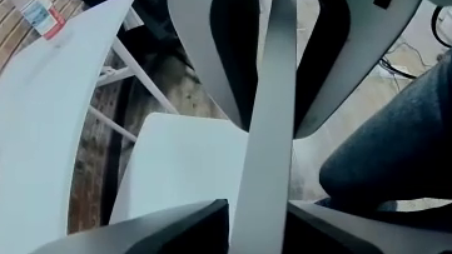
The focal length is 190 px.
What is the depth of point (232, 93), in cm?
10.5
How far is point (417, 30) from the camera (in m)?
1.28
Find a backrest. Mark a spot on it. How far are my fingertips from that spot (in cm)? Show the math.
Where the fingertips would meet: pixel (262, 195), depth ~ 11.0 cm
Backrest: pixel (268, 148), depth ~ 8.0 cm
Ahead = object depth - fingertip depth = 8.0 - 11.0 = -3.0 cm
Right of the fingertips ~ 0.0 cm
Down from the fingertips ~ -3.6 cm
Straight-line distance = sqrt(ahead**2 + right**2 + down**2) = sqrt((-3.0)**2 + 0.0**2 + (-3.6)**2) = 4.7 cm
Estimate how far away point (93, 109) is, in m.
0.71
